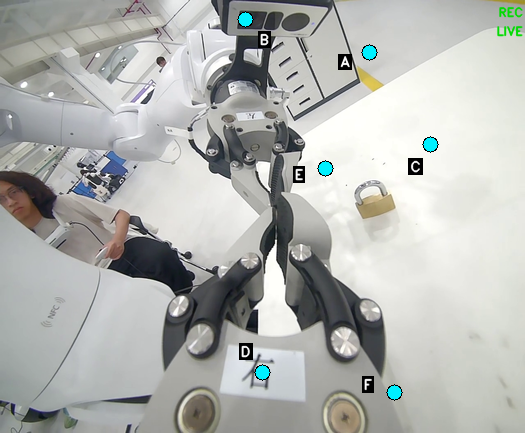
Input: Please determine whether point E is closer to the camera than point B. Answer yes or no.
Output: No.
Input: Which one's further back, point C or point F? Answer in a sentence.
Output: Point C is the more distant one.
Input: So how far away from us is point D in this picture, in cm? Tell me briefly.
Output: Roughly 5.1cm from the viewpoint.
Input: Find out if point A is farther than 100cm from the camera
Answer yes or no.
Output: Yes.
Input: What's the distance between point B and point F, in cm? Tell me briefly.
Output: Around 31.4cm, point to point.
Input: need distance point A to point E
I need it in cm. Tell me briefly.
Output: 287.0cm
